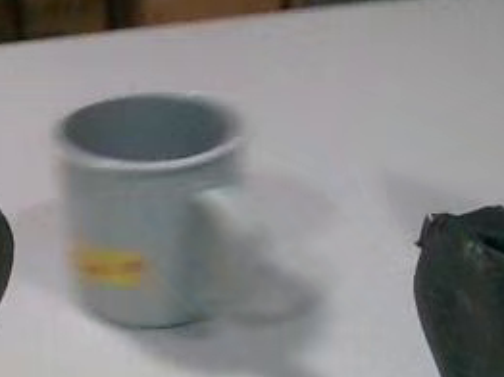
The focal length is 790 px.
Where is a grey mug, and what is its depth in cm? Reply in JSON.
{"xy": [143, 210], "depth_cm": 31.1}
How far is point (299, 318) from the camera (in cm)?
33.7
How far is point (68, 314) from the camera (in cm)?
34.6
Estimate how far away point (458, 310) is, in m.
0.09
